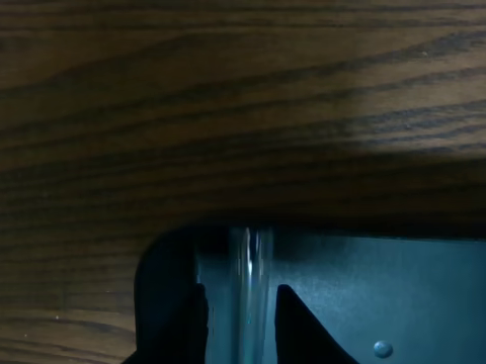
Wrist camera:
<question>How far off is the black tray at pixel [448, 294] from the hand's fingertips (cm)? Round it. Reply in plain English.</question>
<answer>Measured at the fingertips, my distance to the black tray at pixel [448, 294] is 9 centimetres.</answer>
